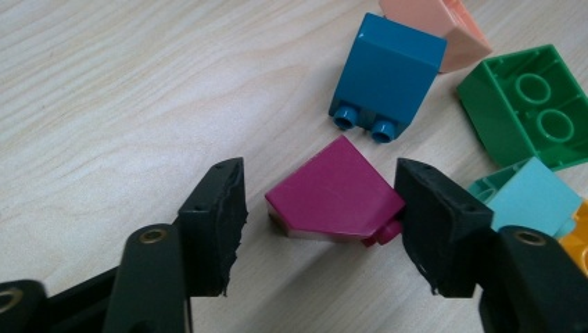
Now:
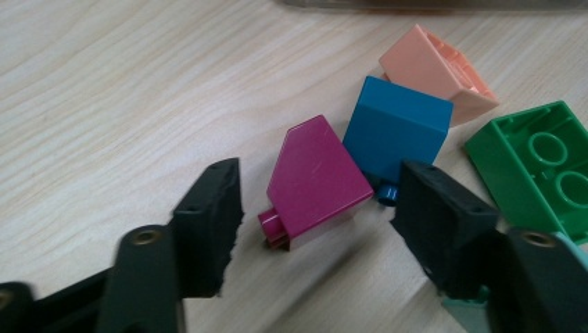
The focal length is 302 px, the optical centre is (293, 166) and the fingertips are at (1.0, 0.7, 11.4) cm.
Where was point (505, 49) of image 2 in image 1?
out of view
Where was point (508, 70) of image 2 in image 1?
[505, 20]
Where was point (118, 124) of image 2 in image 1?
[124, 61]
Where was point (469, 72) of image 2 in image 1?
[466, 20]
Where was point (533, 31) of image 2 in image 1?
out of view
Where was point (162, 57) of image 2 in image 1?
out of view
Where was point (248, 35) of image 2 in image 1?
out of view
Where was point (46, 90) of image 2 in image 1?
[50, 27]
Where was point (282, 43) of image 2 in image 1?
out of view
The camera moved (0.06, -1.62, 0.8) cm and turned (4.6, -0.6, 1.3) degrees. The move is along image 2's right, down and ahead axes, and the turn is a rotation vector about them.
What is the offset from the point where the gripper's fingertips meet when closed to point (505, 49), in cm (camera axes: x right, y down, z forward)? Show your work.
In image 1: out of view, so can't triangulate
Estimated depth ≈ 15.4 cm
Right of the camera ≈ 10.9 cm
Down from the camera ≈ -6.1 cm
Offset = (right, down, depth) − fingertips = (10.9, -6.1, 15.4) − (1.0, 0.7, 11.4) = (9.9, -6.8, 4.0) cm
Between the fingers? no
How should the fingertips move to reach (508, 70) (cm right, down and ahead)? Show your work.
In image 1: (505, 20)
Lens distortion: small
Corrected for the turn = (505, 20) rotated by (-4.6, 0.6, -1.3) degrees = (499, 43)
Shift in y = 43 − 70 = -27 px
Pixels from centre = 43 − 166 = -123 px
Depth = (focal length × move down − pixels from centre × move ahead) / shift = (302 × (-1.62) − (-123) × 0.8) / (-27) = (-489.24 − (-98.4)) / (-27) = -390.84 / (-27) = 14.5 cm
Right of the camera = (x − centre x) × depth / focal length = (508 − 293) × 14.5 / 302 = 10.3 cm
Down from the camera = (y − centre y) × depth / focal length = (70 − 166) × 14.5 / 302 = -4.6 cm
Offset = (right, down, depth) − fingertips = (10.3, -4.6, 14.5) − (1.0, 0.7, 11.4) = (9.3, -5.3, 3.1) cm
Between the fingers? no
